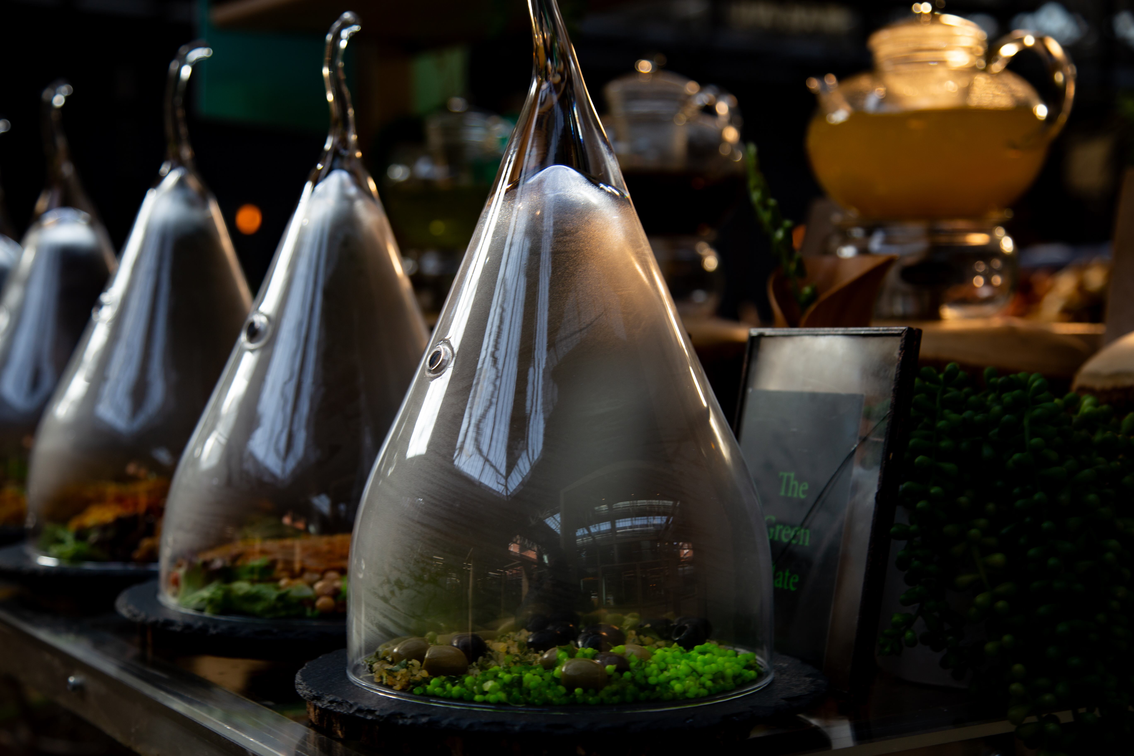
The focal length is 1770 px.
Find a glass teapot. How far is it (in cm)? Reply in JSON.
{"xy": [937, 122], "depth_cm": 122.7}
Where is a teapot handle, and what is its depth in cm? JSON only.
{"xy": [1054, 68], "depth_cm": 126.7}
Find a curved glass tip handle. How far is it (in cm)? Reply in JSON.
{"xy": [339, 90], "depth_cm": 109.7}
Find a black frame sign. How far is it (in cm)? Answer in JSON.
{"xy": [826, 481], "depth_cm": 99.0}
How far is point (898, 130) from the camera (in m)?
1.24
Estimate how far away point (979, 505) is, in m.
0.94
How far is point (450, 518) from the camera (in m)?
0.87
